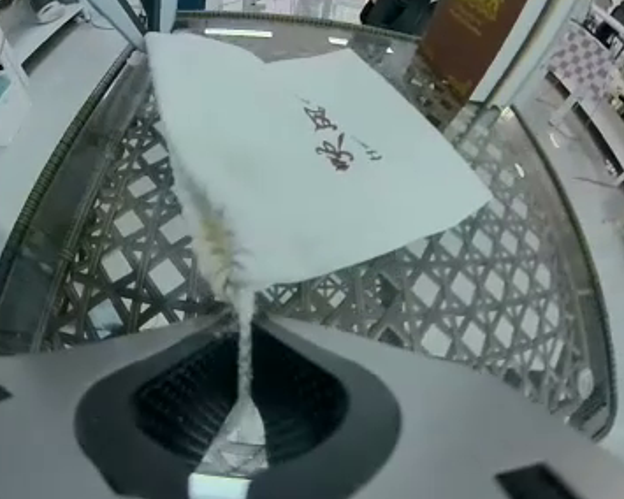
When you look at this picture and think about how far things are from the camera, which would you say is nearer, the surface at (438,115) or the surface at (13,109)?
The surface at (438,115)
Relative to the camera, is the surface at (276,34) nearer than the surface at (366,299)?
Nope
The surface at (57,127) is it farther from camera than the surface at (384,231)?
Yep
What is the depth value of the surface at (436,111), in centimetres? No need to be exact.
33 cm
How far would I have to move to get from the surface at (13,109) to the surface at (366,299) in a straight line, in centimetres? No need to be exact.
169 cm
